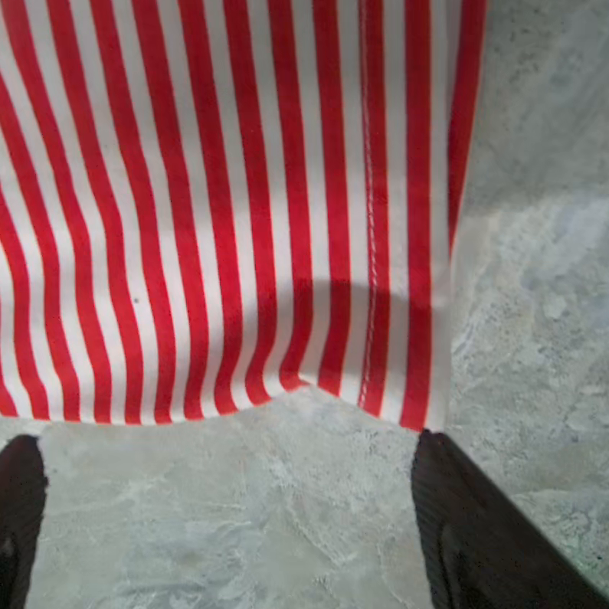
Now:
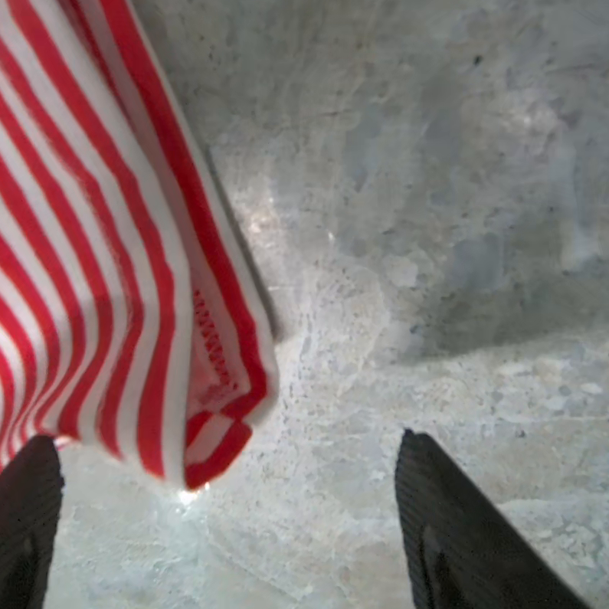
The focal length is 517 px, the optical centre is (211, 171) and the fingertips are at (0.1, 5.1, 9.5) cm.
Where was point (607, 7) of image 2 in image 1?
out of view
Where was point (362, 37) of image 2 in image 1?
[608, 143]
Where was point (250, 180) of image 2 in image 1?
[484, 217]
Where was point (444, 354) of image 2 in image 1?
[552, 372]
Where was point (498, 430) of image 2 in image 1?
[561, 434]
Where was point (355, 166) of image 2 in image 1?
[560, 226]
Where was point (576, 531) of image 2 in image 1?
[577, 517]
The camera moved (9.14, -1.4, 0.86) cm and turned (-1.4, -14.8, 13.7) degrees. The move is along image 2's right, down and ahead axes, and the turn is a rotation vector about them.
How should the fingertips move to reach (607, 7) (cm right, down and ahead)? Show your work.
Same point in image 1: out of view, so can't triangulate
Depth: about 7.7 cm
Right of the camera = (x - centre x) * depth / focal length = (607 - 211) * 7.7 / 517 = 5.9 cm
Down from the camera = (y - centre y) * depth / focal length = (7 - 171) * 7.7 / 517 = -2.4 cm
Offset = (right, down, depth) - fingertips = (5.9, -2.4, 7.7) - (0.1, 5.1, 9.5) = (5.8, -7.5, -1.8) cm
Would the fingertips close on that exact spot? no
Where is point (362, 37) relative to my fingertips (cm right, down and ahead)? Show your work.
Same point in image 1: (608, 143)
Lens distortion: small
Without the rotation = (608, 143) rotated by (1.4, 14.8, -13.7) degrees = (854, -20)
Disparity in x = 854 - 362 = 492 px
Pixels from centre = 854 - 211 = 643 px
Depth = (focal length * move right - pixels from centre * move ahead) / disparity = (517 * 9.14 - 643 * 0.86) / 492 = (4725.38 - 552.98) / 492 = 4172.4 / 492 = 8.5 cm
Right of the camera = (x - centre x) * depth / focal length = (362 - 211) * 8.5 / 517 = 2.5 cm
Down from the camera = (y - centre y) * depth / focal length = (37 - 171) * 8.5 / 517 = -2.2 cm
Offset = (right, down, depth) - fingertips = (2.5, -2.2, 8.5) - (0.1, 5.1, 9.5) = (2.4, -7.3, -1.0) cm
Would the fingertips close on that exact spot? no
